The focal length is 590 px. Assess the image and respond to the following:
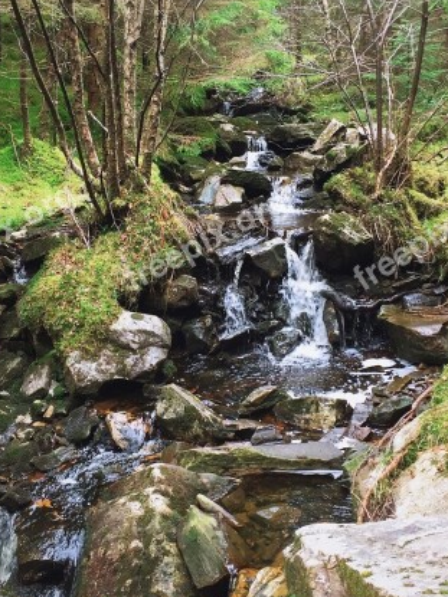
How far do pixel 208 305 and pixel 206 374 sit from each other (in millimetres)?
1422

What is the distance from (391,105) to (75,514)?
8.89m

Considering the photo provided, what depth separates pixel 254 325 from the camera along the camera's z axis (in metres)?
8.66

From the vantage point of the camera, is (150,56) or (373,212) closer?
(373,212)

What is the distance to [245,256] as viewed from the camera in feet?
30.8

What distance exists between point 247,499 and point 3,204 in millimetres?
7672

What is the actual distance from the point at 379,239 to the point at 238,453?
503 centimetres

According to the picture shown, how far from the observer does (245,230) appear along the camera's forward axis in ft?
35.4

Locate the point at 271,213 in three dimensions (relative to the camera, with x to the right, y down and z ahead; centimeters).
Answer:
(98, -174, 1199)

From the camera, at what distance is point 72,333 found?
23.5ft

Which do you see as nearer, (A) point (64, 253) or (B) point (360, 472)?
(B) point (360, 472)

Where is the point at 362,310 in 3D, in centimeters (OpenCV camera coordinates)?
(202, 17, 851)

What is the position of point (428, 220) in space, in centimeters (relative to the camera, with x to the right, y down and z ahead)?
(341, -130, 968)

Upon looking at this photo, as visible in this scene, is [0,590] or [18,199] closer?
[0,590]

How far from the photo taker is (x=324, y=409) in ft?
20.7

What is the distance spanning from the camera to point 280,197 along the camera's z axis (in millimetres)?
12932

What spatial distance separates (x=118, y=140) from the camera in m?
8.13

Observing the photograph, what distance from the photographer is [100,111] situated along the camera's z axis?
500 inches

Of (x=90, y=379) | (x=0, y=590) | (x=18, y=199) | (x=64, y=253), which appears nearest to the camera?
(x=0, y=590)

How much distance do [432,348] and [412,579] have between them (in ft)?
17.5

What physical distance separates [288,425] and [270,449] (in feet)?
2.28

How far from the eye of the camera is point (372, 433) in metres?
5.86

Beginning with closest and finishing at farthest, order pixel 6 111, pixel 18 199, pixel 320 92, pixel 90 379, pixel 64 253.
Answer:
pixel 90 379 → pixel 64 253 → pixel 18 199 → pixel 6 111 → pixel 320 92
